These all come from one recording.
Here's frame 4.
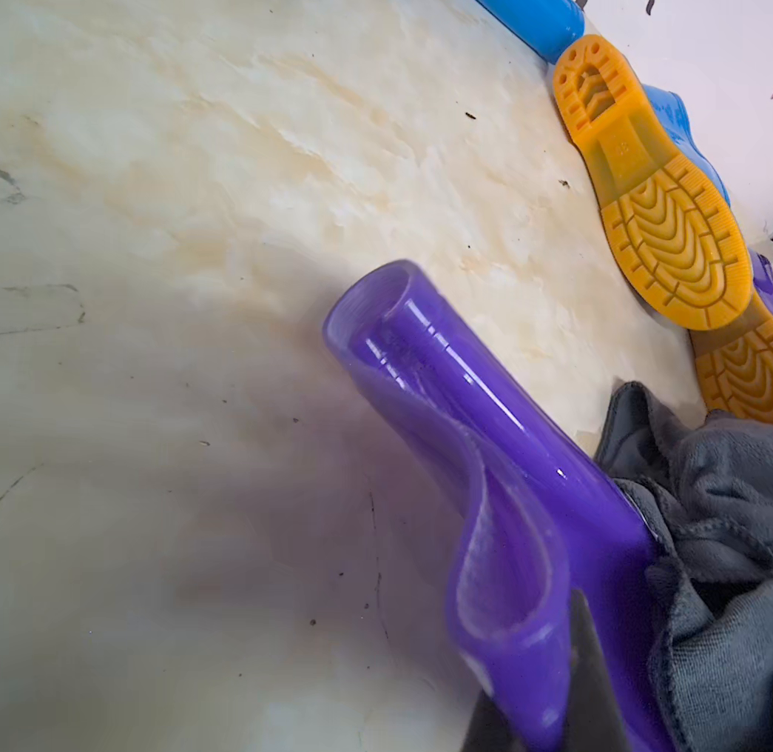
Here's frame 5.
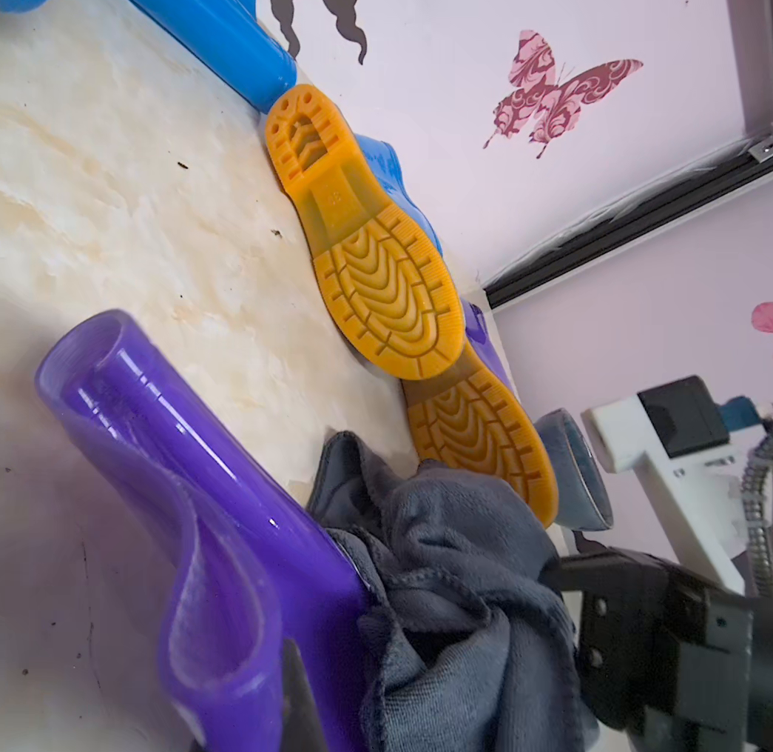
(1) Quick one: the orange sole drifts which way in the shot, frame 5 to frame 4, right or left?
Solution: right
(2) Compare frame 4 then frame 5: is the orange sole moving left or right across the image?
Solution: left
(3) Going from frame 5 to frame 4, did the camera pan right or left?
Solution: left
